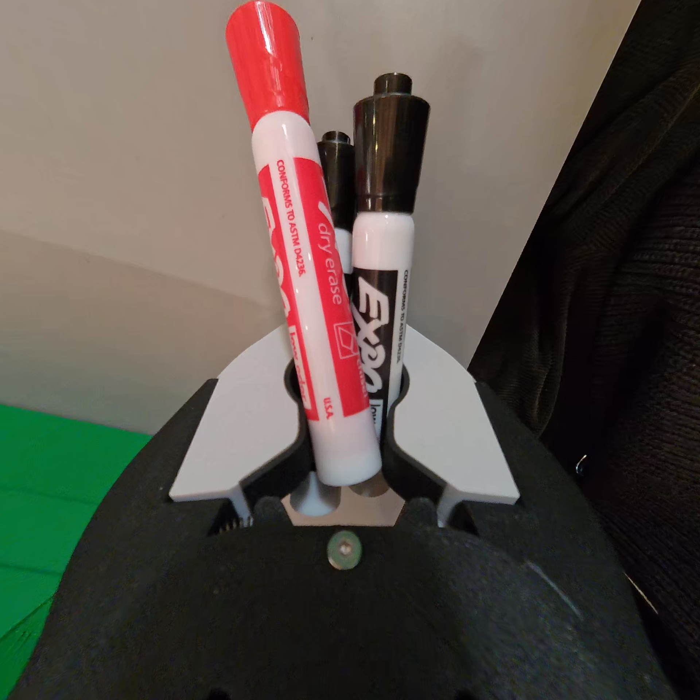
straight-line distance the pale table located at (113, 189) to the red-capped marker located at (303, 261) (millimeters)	112
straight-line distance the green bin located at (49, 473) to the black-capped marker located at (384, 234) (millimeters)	160
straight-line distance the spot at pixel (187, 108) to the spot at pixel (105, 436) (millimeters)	156
